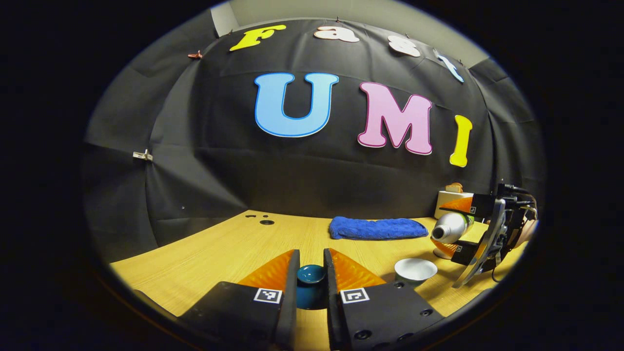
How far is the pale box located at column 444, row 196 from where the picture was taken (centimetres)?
56.0cm.
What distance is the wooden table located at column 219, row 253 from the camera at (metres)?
0.257m.
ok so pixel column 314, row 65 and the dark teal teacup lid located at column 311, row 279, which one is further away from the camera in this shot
Pixel column 314, row 65.
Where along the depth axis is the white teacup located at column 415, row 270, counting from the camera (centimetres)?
18.3cm.
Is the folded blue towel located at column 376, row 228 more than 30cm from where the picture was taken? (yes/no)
Yes.
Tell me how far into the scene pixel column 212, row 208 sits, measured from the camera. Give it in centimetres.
60.7cm.
